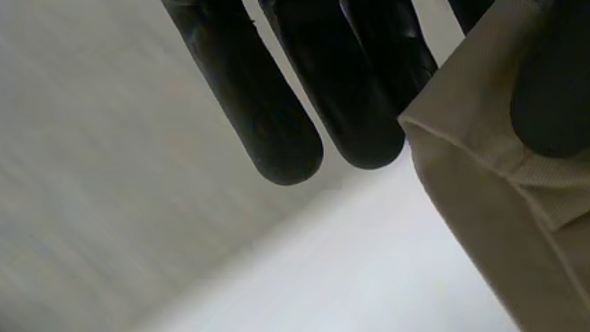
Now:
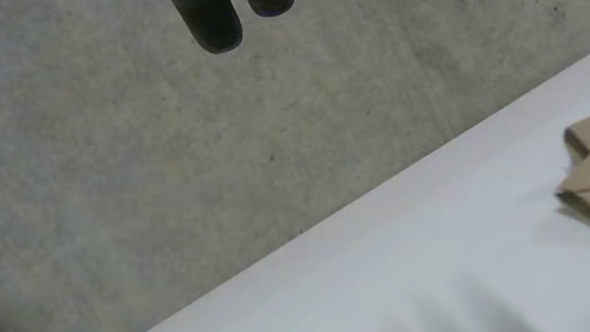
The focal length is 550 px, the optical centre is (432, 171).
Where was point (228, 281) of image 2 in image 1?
[241, 260]
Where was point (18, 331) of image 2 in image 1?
[13, 327]
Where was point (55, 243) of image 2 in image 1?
[44, 230]
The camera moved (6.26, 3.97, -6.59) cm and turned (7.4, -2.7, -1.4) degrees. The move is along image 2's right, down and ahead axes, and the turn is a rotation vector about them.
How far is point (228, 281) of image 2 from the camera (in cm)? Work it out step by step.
Match in image 1: (241, 260)
Lens distortion: small
With the camera's turn undone = (241, 260) rotated by (-7.4, 2.7, 1.4) degrees = (262, 328)
Parallax in y = 328 − 281 = 47 px
Pixels from centre = 328 − 171 = 157 px
Depth = (focal length × move down − pixels from centre × move ahead) / parallax = (550 × 3.97 − 157 × (-6.59)) / 47 = (2183.5 − (-1034.63)) / 47 = 3218.13 / 47 = 68.5 cm
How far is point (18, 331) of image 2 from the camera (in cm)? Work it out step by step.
Match in image 1: (13, 327)
Lens distortion: small
With the camera's turn undone = (13, 327) rotated by (-7.4, 2.7, 1.4) degrees = (31, 390)
Parallax in y = 390 − 331 = 59 px
Pixels from centre = 390 − 171 = 219 px
Depth = (focal length × move down − pixels from centre × move ahead) / parallax = (550 × 3.97 − 219 × (-6.59)) / 59 = (2183.5 − (-1443.21)) / 59 = 3626.71 / 59 = 61.5 cm
